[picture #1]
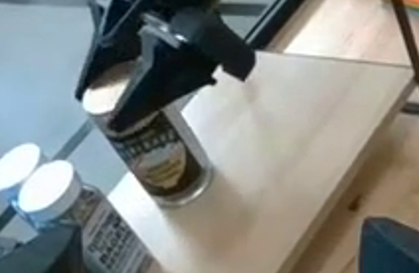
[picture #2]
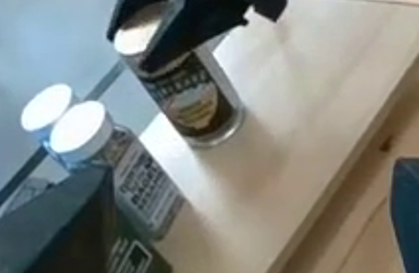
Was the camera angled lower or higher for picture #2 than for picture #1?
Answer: lower
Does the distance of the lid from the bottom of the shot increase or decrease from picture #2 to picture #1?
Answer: decrease
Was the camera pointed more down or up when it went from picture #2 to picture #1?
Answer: up
